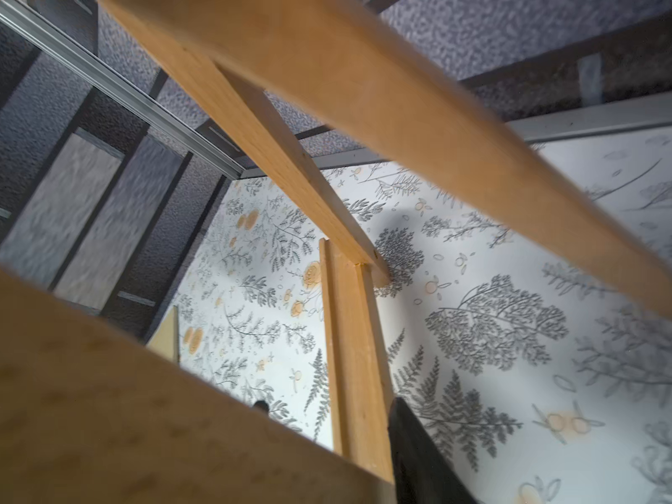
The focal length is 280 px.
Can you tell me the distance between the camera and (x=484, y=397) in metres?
0.16

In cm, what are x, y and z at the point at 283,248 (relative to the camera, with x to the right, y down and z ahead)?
(-7.0, -0.4, 37.2)

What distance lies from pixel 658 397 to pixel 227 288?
0.44 meters

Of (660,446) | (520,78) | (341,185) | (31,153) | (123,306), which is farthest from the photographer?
(123,306)

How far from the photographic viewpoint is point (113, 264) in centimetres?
56.7

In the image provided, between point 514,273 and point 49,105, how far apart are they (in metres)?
0.73

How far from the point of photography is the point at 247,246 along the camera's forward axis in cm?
44.9

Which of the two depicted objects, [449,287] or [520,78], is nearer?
[449,287]

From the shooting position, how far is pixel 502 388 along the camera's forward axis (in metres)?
0.16

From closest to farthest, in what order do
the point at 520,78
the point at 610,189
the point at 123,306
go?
1. the point at 610,189
2. the point at 520,78
3. the point at 123,306

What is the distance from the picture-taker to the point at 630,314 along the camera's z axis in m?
0.14

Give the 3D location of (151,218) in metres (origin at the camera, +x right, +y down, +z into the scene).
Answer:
(-0.404, -0.069, 0.602)

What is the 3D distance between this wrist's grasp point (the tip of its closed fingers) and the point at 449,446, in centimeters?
11.0

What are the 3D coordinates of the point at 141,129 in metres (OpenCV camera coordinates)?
(-0.405, -0.237, 0.573)

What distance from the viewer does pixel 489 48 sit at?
0.729 ft

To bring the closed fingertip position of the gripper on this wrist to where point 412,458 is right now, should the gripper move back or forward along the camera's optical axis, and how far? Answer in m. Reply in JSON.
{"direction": "back", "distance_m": 0.025}

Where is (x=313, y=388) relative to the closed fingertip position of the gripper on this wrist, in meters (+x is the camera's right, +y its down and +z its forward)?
(-0.018, 0.060, 0.151)

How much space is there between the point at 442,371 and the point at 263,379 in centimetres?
19.1

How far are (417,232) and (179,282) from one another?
0.60 metres

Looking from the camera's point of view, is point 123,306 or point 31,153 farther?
point 123,306

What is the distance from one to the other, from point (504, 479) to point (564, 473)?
1.02 inches

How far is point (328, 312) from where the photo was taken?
0.624 ft

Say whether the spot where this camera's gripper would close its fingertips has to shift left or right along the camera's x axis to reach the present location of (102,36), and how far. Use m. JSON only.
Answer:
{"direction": "left", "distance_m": 0.365}

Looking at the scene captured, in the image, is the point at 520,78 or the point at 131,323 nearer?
the point at 520,78

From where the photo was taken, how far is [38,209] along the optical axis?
485mm

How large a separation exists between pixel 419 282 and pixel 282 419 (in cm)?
16.9

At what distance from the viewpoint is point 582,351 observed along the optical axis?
144 millimetres
